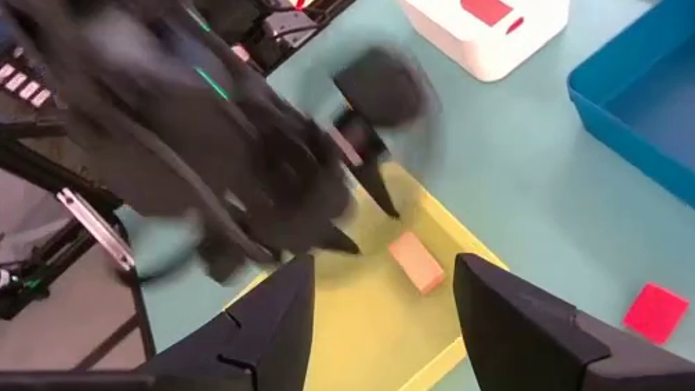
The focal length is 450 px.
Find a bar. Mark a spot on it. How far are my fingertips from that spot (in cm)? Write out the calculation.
Where the fingertips would meet: at (397, 277), depth ≈ 10.9 cm
Bar: at (416, 263), depth ≈ 45.1 cm
Forward = object depth - fingertip depth = 45.1 - 10.9 = 34.2 cm
Right of the fingertips ≈ 5.2 cm
Down from the fingertips ≈ 4.4 cm
Straight-line distance = √(forward² + right² + down²) = √(34.2² + 5.2² + 4.4²) = 34.9 cm
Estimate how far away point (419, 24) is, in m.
0.576
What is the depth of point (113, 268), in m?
0.721
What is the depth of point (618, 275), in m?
0.381
